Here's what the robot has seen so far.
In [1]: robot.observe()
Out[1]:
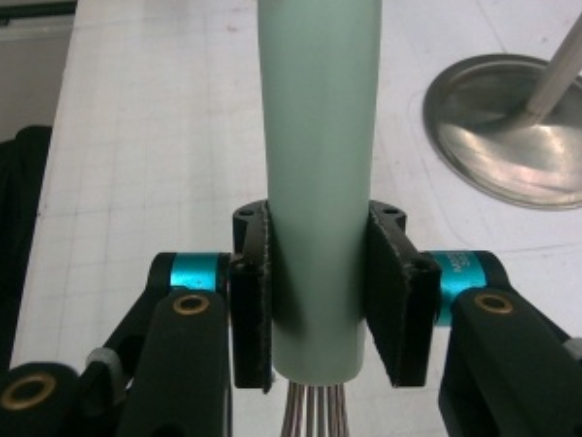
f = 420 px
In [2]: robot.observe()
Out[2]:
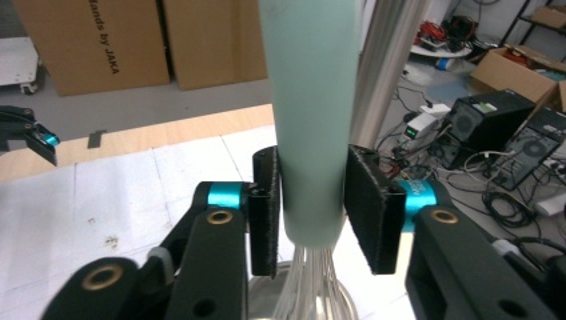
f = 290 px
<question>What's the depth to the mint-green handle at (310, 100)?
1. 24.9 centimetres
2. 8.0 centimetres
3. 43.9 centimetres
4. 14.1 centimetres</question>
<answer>2.</answer>
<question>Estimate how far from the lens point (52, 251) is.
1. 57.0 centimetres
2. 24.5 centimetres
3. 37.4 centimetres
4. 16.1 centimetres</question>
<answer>3.</answer>
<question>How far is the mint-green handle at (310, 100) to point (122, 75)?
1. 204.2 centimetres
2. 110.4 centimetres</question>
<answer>1.</answer>
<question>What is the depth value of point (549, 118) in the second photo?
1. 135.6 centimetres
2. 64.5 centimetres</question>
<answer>1.</answer>
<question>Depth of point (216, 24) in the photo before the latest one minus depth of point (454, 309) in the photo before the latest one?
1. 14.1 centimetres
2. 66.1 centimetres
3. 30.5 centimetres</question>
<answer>3.</answer>
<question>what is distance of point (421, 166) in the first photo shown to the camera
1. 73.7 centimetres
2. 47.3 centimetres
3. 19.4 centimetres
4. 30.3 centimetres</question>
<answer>4.</answer>
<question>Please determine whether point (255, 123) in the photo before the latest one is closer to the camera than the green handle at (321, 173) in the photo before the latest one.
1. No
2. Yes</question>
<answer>1.</answer>
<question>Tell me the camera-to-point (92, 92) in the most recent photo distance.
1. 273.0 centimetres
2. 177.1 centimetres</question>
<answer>2.</answer>
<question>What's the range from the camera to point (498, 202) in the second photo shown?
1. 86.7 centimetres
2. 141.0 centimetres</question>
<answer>2.</answer>
